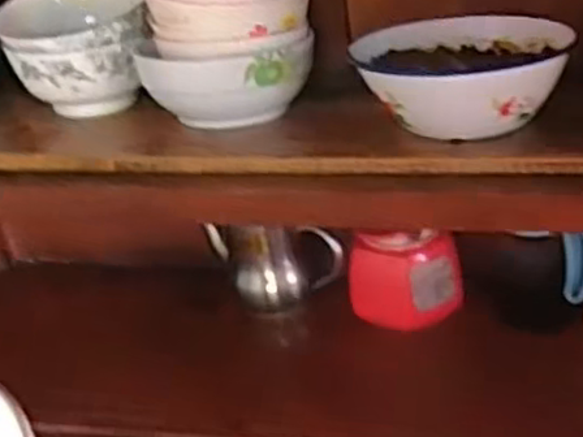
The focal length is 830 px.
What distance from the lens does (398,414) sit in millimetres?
876

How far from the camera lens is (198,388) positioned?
920mm

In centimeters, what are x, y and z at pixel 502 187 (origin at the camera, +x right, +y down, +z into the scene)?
(16.4, -2.4, 62.3)

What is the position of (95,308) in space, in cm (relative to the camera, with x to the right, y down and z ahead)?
(-22.3, 10.5, 100.7)

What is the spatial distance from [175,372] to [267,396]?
10.6 cm

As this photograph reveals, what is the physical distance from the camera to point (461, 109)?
62.3 centimetres

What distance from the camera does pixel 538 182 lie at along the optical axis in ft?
2.00

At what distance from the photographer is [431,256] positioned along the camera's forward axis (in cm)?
83.9

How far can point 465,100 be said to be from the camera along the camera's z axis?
0.62m

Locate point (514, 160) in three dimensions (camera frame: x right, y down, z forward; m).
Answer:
(0.168, -0.044, 0.606)

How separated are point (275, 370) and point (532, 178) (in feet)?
1.41

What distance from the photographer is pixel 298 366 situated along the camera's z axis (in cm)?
93.4

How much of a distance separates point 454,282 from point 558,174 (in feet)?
0.84

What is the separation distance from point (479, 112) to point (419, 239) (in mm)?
214

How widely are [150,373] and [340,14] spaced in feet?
1.44

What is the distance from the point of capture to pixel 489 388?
2.797 ft

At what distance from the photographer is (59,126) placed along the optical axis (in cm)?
81.9
